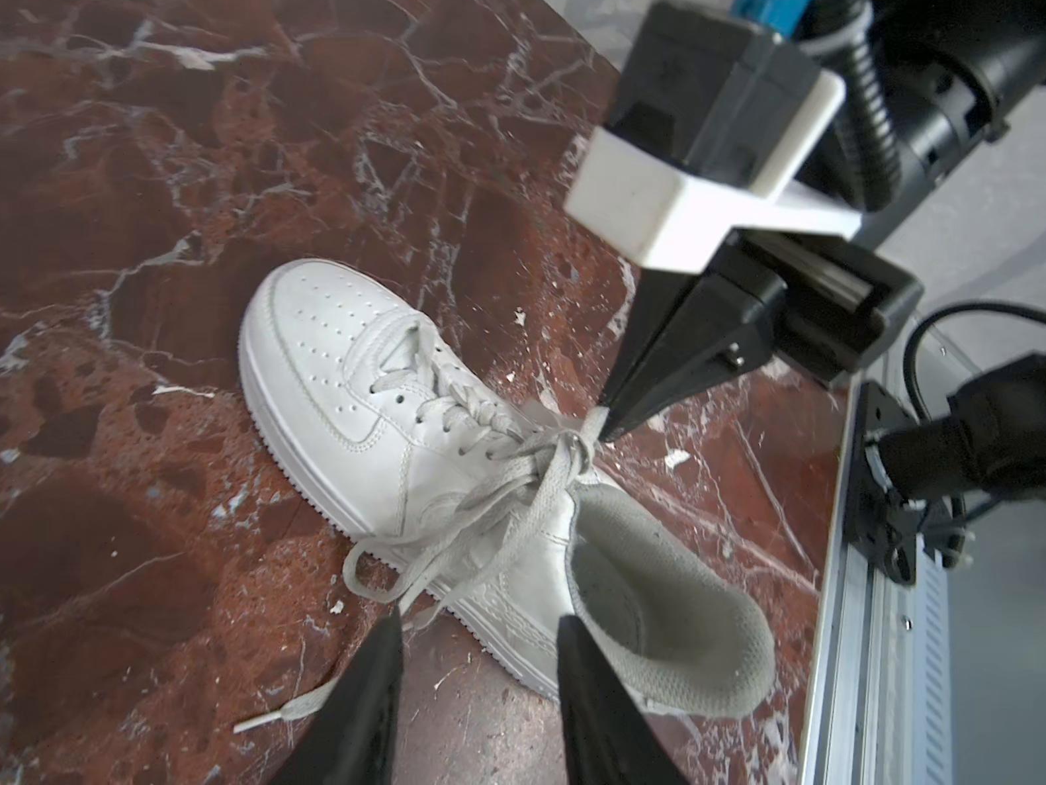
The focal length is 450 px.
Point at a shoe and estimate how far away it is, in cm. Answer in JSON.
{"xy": [458, 491], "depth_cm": 19.4}
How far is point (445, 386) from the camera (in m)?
0.204
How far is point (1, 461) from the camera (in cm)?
19.8
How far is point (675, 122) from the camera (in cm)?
9.3
